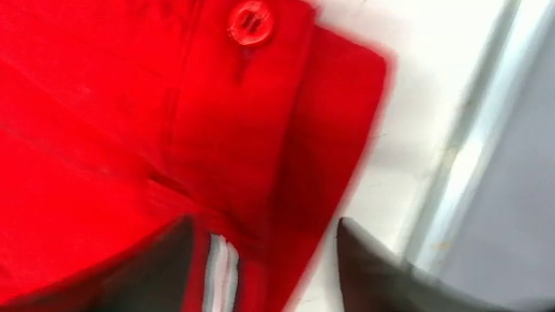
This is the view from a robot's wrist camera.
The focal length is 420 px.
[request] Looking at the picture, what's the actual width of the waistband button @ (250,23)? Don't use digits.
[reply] Two centimetres
